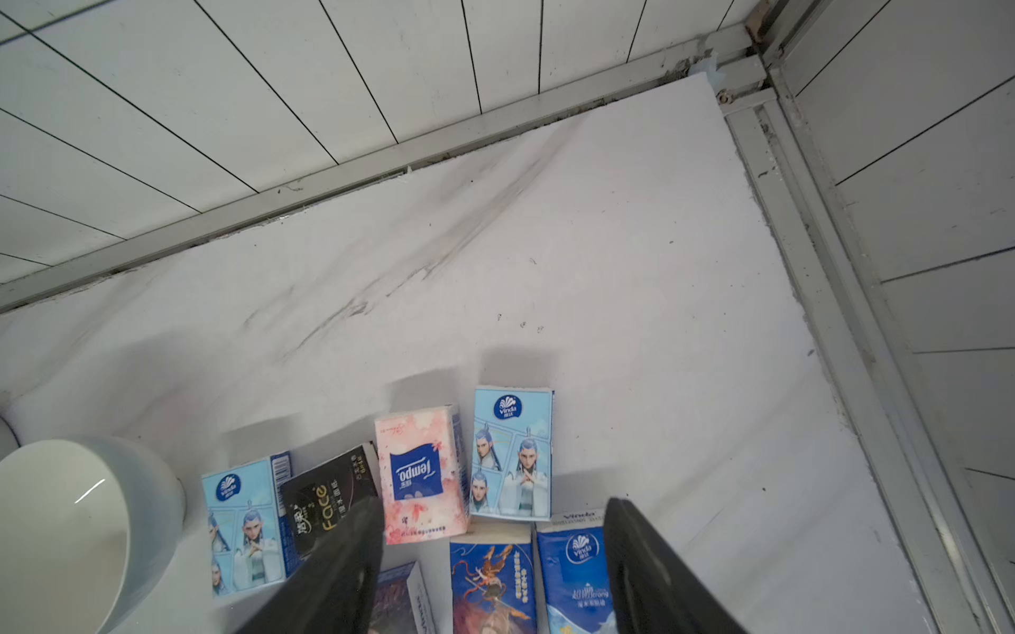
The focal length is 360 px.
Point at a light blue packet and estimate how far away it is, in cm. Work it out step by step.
Pixel: (514, 456)
Edges: (472, 452), (551, 454)
Size in the image = sqrt((551 - 472)^2 + (454 - 452)^2) = 79 px
Physical size ≈ 4.9 cm
Depth = focal length * physical size / size in the image = 360 * 4.9 / 79 = 22.3 cm
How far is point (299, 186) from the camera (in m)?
0.31
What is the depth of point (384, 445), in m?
0.23
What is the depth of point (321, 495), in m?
0.23
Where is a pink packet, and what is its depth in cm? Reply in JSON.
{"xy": [417, 471], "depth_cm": 22.5}
